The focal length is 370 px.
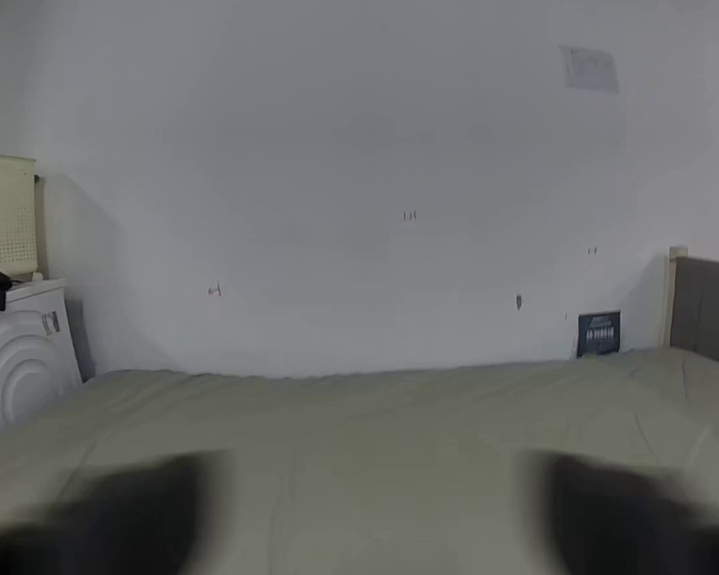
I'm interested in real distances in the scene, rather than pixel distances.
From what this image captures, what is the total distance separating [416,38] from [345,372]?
111.5cm

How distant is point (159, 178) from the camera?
3.761 ft

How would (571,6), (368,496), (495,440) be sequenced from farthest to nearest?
1. (571,6)
2. (495,440)
3. (368,496)

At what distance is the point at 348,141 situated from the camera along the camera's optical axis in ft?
3.58

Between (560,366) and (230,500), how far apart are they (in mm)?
938

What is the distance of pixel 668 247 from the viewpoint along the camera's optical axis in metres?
1.05

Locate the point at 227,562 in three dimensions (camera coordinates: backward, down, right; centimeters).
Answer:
(-40.4, 37.7, -18.5)

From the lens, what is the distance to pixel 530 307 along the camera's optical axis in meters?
1.13

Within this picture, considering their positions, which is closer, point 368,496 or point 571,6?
point 368,496

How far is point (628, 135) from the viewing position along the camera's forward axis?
3.314ft

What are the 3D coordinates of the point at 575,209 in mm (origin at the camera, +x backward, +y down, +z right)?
(-1069, -256, 703)

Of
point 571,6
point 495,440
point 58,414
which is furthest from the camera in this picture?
point 571,6

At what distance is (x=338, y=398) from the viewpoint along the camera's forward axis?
3.056 ft

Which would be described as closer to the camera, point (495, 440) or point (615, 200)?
point (495, 440)

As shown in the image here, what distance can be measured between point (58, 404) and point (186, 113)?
101.3 cm

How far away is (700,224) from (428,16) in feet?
4.16

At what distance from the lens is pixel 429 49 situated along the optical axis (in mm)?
1023

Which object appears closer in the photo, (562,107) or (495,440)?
(495,440)

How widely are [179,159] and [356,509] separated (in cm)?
116.0

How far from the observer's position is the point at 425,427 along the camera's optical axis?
0.76 metres

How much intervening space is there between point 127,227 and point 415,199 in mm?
1014

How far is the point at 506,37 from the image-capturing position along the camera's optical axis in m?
0.99

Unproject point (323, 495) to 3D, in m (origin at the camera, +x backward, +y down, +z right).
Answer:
(-0.557, 0.344, -0.062)
